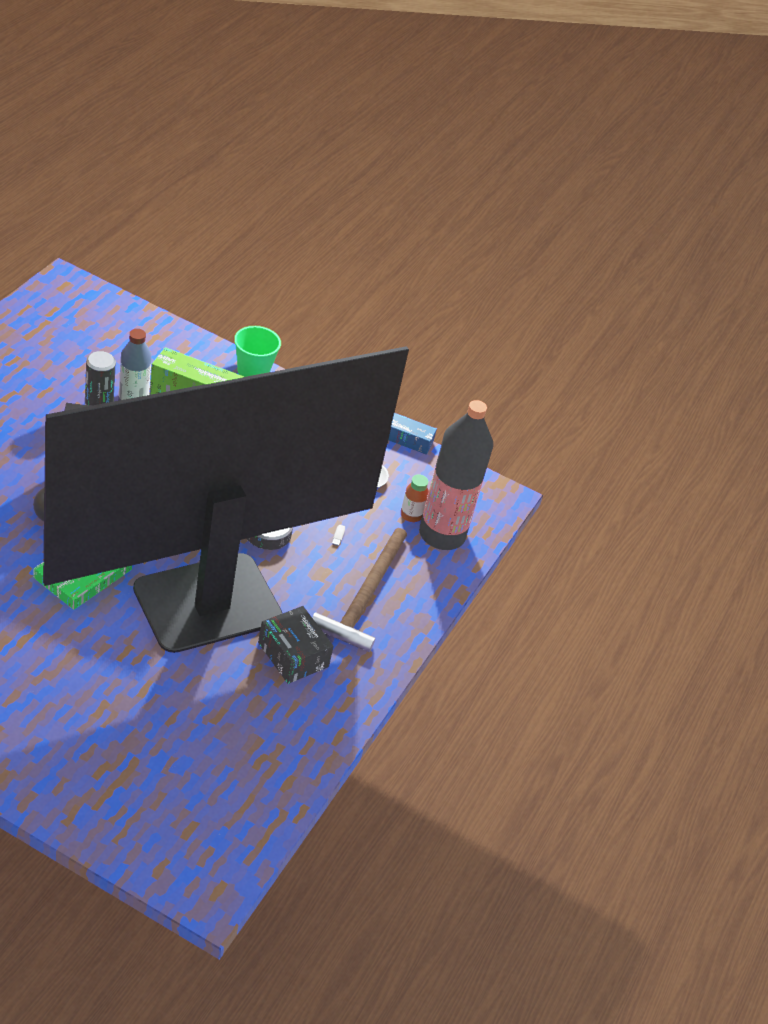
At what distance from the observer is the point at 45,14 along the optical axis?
5200 millimetres

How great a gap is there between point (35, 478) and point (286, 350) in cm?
153.0

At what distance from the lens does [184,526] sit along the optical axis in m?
2.42

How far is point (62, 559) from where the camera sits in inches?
92.30

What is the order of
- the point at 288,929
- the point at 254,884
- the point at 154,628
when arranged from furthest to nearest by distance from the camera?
the point at 288,929 → the point at 154,628 → the point at 254,884

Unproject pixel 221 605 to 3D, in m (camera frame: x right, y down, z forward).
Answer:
(-0.272, 0.156, 2.564)

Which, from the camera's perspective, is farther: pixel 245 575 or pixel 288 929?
pixel 288 929

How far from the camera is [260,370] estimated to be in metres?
2.98

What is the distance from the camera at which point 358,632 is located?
2.57 meters

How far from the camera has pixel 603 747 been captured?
3394 mm

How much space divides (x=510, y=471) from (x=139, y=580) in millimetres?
1588

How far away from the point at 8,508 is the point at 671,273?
8.794 feet

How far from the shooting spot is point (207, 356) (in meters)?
3.04

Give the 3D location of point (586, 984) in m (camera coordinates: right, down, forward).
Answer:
(0.393, 0.918, 2.979)

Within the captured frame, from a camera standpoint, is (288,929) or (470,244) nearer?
(288,929)

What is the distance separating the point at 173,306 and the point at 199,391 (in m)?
2.06

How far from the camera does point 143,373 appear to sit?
111.72 inches
